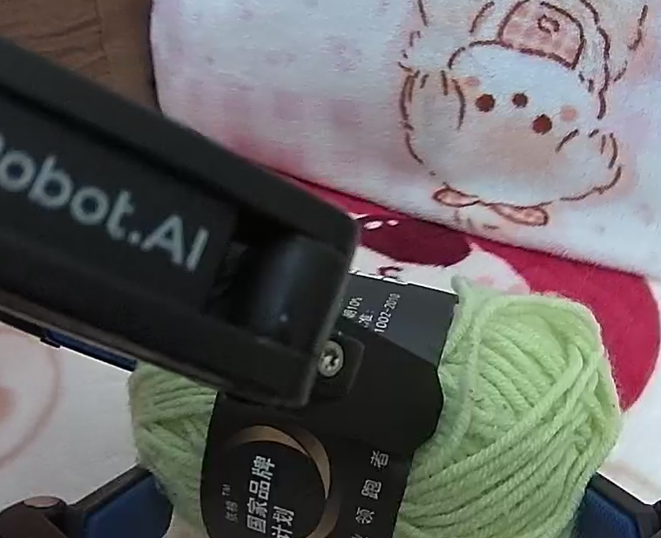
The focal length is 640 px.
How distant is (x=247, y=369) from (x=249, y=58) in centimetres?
25.6

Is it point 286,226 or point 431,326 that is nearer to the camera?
point 286,226

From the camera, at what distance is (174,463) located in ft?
0.434

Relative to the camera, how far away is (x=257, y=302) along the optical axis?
0.204 ft

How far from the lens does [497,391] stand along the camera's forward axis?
0.111m

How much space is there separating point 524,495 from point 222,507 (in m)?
0.063

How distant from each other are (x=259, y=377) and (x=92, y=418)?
0.180 meters

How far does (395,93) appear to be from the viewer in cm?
27.3

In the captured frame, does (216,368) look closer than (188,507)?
Yes

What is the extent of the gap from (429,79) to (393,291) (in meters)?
0.154

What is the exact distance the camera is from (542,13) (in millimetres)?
233

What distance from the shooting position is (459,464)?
0.354ft

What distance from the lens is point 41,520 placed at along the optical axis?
0.082m

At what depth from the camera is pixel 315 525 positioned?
0.407 feet

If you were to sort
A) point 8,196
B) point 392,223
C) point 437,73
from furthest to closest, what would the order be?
point 392,223 → point 437,73 → point 8,196

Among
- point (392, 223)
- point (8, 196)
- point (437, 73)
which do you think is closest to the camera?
point (8, 196)

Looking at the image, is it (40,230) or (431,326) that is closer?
(40,230)

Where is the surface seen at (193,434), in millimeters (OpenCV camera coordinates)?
(-29, 35, 132)

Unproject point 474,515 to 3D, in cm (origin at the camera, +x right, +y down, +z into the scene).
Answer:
(2.6, 4.4, 10.8)

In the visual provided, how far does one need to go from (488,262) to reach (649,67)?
108 millimetres

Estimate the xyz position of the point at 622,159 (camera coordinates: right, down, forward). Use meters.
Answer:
(0.120, -0.047, 0.247)

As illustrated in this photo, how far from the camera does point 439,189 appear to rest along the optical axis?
0.961 ft

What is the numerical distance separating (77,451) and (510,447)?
158mm
